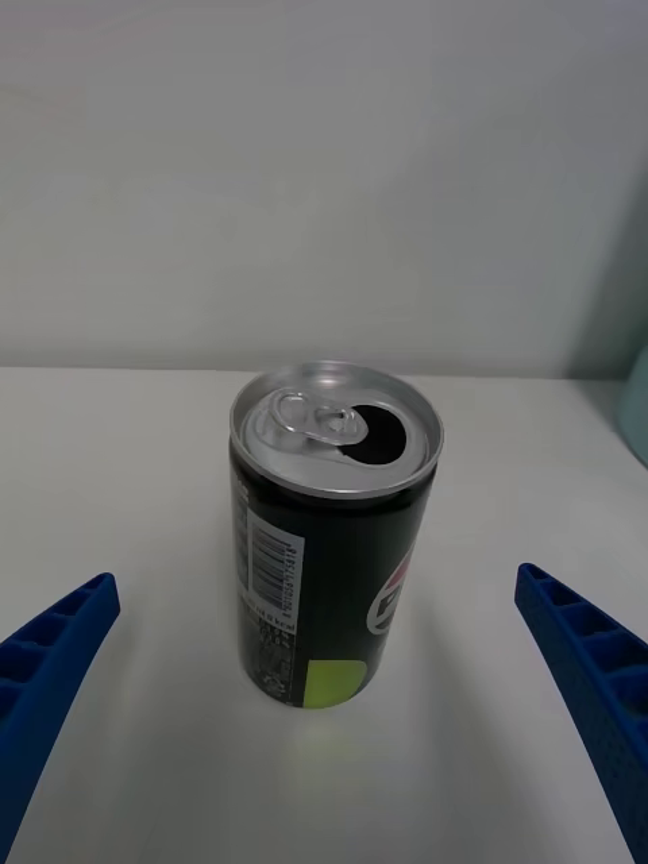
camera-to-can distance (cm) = 12
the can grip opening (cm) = 5
